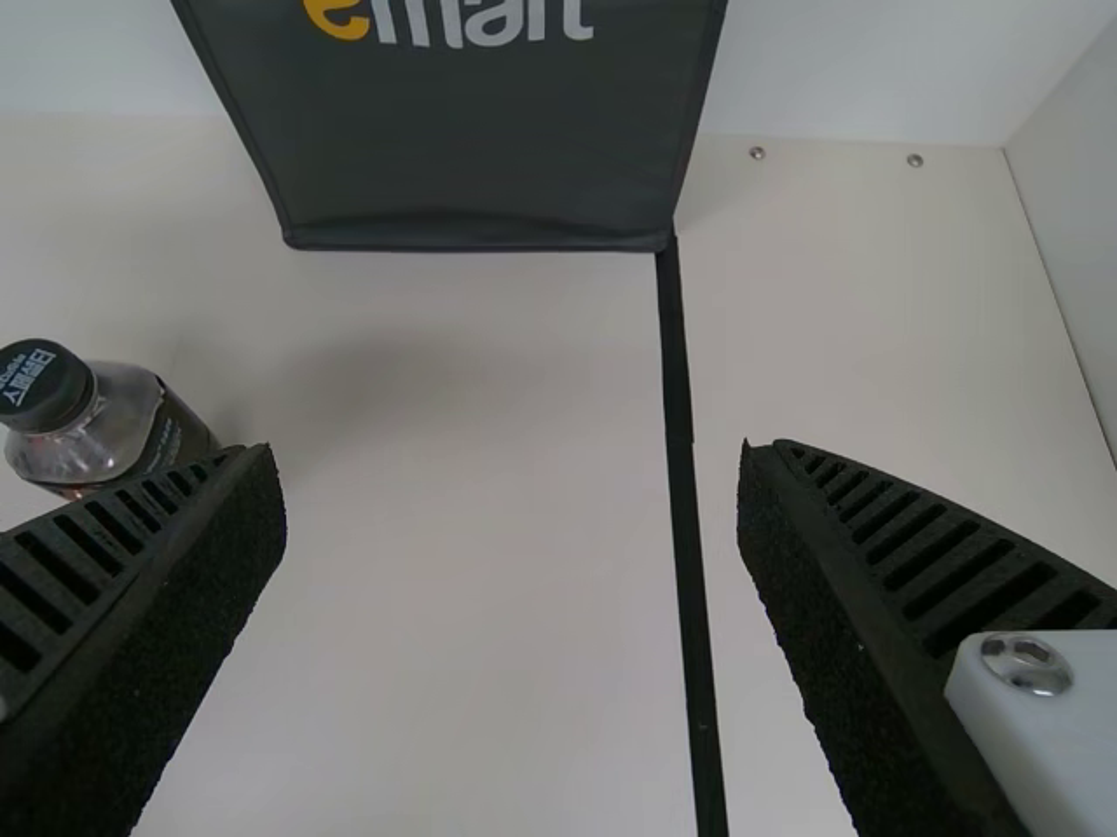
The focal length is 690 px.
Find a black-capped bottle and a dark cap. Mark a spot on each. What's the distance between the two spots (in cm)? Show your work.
Black-capped bottle: pixel (95, 426), depth ≈ 31.4 cm
Dark cap: pixel (44, 379), depth ≈ 29.4 cm
Difference across the image ≈ 2.3 cm
Depth difference = 31.4 - 29.4 = 2.0 cm
Total distance = √(difference across the image² + depth difference²) = √(2.3² + 2.0²) = 3.0 cm
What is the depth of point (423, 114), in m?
0.406
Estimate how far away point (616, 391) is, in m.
0.485
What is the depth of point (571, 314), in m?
0.510
